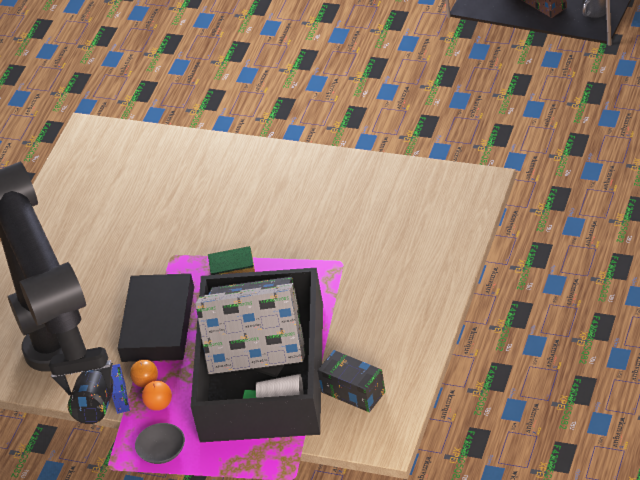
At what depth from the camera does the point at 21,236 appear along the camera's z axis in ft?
14.23

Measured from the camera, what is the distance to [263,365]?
4.68 meters

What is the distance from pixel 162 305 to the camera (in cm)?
490.3

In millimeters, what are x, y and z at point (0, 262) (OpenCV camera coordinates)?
(-752, 53, 5134)

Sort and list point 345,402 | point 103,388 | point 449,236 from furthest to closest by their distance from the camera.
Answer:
point 449,236
point 345,402
point 103,388

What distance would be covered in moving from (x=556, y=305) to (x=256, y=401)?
132.6 centimetres

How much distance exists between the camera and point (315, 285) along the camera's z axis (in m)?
4.79

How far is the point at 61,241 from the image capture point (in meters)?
5.16

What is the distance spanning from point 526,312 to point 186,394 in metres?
1.22

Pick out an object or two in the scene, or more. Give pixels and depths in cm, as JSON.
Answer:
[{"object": "bowl", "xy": [160, 443], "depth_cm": 467.6}, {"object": "box", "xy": [351, 381], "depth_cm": 463.7}]

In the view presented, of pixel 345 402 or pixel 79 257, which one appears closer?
pixel 345 402

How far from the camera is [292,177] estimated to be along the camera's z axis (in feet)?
17.11

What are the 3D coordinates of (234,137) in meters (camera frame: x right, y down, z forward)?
(-0.209, -0.251, 5.339)

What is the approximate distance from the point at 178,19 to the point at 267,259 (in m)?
1.82

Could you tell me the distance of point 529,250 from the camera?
19.043ft

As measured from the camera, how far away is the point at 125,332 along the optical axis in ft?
15.94

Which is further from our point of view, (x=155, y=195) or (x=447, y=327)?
(x=155, y=195)

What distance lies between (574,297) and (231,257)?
110.0 cm
